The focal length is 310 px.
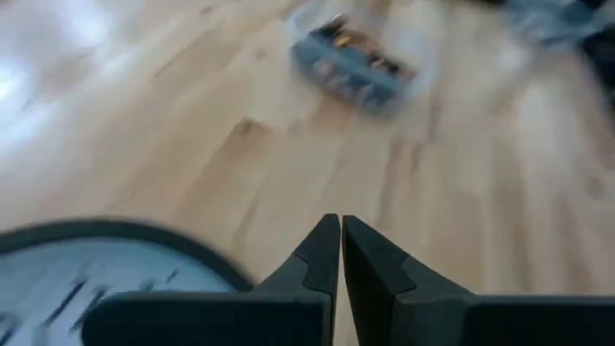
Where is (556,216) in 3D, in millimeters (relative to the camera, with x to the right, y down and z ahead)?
(218, 37, 271)

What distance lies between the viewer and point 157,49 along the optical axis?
30.1cm

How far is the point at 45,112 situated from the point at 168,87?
9.1 centimetres

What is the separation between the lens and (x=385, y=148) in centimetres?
28.0

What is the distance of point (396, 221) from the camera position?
237mm

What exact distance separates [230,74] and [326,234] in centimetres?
25.3

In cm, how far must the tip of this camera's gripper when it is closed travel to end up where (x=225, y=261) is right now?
10.9

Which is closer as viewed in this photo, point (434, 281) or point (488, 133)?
point (434, 281)

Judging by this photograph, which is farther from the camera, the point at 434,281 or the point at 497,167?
the point at 497,167

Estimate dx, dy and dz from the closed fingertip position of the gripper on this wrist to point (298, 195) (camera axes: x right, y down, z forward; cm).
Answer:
(-1.9, -0.4, 12.4)

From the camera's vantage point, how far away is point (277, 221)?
0.22m

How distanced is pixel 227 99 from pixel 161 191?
0.348ft

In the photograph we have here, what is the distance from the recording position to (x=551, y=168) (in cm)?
30.7

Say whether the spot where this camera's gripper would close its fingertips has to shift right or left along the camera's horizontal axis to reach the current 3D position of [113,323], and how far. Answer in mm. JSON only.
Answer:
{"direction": "left", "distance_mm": 33}

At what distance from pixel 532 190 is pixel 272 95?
0.26 metres

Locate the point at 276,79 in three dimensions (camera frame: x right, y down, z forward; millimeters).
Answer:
(-33, -95, 307)

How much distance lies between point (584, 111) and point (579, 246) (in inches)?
8.56

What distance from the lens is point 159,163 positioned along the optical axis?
8.93 inches

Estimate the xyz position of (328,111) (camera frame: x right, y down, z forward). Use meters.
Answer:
(0.018, -0.061, 0.295)

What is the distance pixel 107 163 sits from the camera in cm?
21.8

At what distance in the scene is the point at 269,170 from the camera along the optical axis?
0.24 meters

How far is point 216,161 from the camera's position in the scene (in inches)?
9.32

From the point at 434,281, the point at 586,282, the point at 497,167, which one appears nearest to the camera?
the point at 434,281

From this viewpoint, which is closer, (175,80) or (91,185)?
(91,185)

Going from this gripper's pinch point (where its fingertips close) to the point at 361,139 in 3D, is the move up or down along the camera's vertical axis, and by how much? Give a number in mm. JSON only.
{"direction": "up", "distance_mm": 51}

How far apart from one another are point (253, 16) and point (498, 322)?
1.311 ft

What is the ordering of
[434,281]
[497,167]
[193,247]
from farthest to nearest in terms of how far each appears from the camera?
[497,167], [193,247], [434,281]
